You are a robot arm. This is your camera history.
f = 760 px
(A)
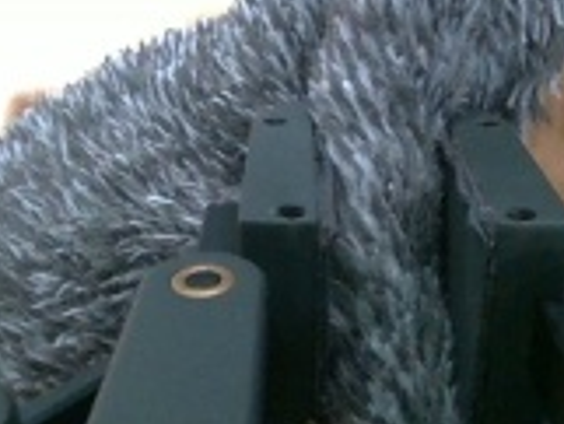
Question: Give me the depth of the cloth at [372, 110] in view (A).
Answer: 10.0 centimeters

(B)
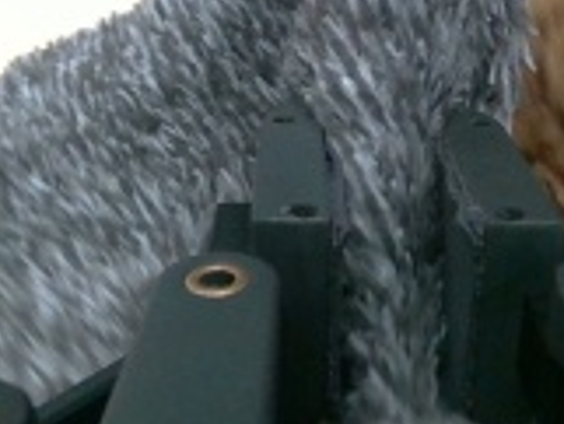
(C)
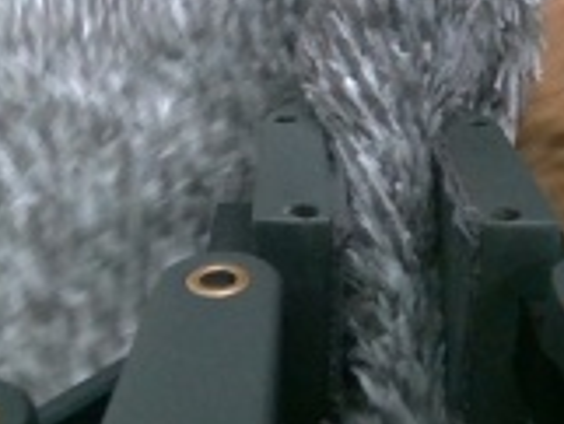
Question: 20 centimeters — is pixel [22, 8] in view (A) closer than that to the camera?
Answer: no

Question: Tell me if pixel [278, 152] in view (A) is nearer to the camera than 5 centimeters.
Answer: no

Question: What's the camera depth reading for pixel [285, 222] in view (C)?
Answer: 8.4 centimeters

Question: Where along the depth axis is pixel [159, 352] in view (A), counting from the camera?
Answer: 6.7 centimeters

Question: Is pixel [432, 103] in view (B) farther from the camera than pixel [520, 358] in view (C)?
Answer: yes

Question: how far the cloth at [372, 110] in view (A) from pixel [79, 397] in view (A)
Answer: 5.1 centimeters

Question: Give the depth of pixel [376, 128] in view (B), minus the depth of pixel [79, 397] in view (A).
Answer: 2.6 centimeters

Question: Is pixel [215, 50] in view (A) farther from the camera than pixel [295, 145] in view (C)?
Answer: yes

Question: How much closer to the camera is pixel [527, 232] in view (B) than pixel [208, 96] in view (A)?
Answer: 4.7 centimeters

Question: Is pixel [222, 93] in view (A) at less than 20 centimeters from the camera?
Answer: yes

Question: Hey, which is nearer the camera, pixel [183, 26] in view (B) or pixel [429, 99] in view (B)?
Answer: pixel [429, 99] in view (B)

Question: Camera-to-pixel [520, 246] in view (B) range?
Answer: 8.2 centimeters

